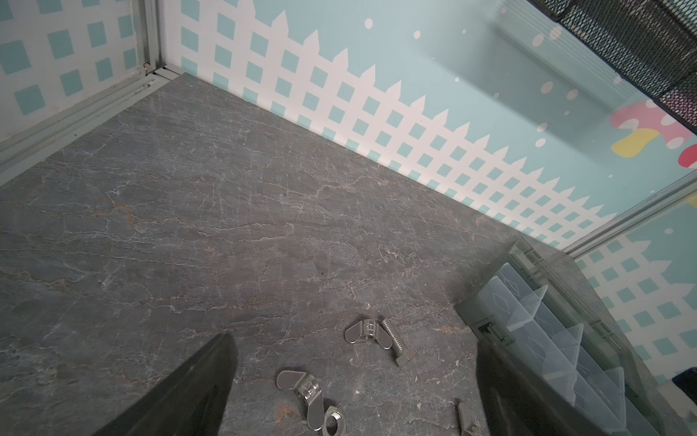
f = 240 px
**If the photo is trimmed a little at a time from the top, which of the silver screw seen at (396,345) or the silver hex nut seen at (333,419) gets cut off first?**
The silver screw.

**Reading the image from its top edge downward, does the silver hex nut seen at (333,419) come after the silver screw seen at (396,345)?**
Yes.

